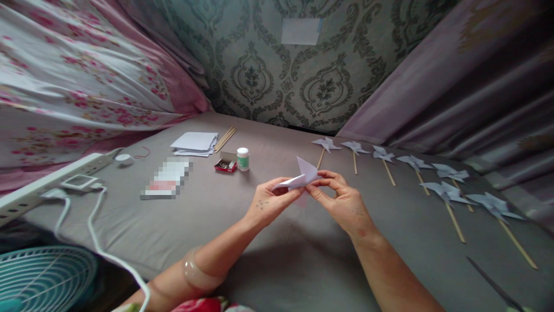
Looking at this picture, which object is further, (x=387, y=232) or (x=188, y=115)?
(x=188, y=115)

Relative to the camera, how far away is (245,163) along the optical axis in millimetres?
385

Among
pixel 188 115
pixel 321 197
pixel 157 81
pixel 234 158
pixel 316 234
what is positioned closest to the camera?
pixel 321 197

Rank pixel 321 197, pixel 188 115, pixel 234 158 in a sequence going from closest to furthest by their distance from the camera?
1. pixel 321 197
2. pixel 234 158
3. pixel 188 115

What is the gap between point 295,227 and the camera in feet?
0.978

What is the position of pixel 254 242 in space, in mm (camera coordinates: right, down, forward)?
(-34, 215, 271)

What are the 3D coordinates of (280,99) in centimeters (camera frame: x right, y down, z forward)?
(3.9, -39.8, 69.8)

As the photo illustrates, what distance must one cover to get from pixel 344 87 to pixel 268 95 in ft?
1.112

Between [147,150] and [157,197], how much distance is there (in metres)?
0.242

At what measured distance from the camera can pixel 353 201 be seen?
8.31 inches

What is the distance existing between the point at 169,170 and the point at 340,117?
751 millimetres

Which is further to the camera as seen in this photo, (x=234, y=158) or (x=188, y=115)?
(x=188, y=115)

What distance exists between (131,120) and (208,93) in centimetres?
48.4

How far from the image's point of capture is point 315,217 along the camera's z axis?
322 millimetres

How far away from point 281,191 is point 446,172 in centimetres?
68.0

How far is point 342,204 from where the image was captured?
0.209 metres

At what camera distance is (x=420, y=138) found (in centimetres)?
58.3

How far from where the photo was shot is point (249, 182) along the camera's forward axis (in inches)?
15.19

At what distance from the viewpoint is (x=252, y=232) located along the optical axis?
207 millimetres

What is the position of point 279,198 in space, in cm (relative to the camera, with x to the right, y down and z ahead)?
(1.1, 8.1, 21.7)

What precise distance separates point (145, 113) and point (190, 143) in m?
0.214

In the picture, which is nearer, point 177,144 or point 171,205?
point 171,205

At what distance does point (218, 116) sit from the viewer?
2.335 feet
